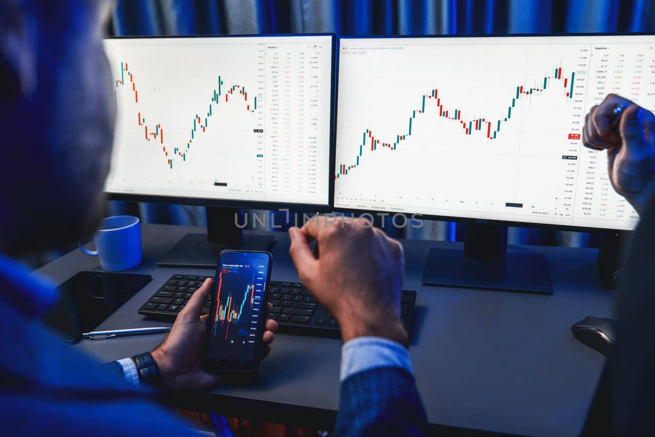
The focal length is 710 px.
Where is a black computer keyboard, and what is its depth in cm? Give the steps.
Position in the image: (282, 302)
Edges: (150, 298), (412, 318)
Apparent size = √((412 - 150)² + (318 - 298)²) = 263 px
Actual size ≈ 40.4 cm
Depth = focal length × actual size / apparent size = 710 × 40.4 / 263 = 109.1 cm
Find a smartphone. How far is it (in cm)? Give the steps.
Position in the image: (237, 312)
Edges: (228, 371), (247, 252)
Apparent size = √((247 - 228)² + (371 - 252)²) = 121 px
Actual size ≈ 17.2 cm
Depth = focal length × actual size / apparent size = 710 × 17.2 / 121 = 100.9 cm
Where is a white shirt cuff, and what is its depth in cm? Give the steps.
Position in the image: (372, 355)
Edges: (341, 357), (409, 353)
Apparent size = √((409 - 341)² + (357 - 353)²) = 68 px
Actual size ≈ 7.5 cm
Depth = focal length × actual size / apparent size = 710 × 7.5 / 68 = 78.3 cm
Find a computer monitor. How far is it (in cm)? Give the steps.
Position in the image: (224, 129)
Edges: (116, 137), (332, 121)
Apparent size = √((332 - 116)² + (137 - 121)²) = 217 px
Actual size ≈ 39.0 cm
Depth = focal length × actual size / apparent size = 710 × 39.0 / 217 = 127.6 cm
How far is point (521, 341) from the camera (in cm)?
102.3
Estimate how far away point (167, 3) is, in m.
1.648
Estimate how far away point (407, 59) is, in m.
1.173
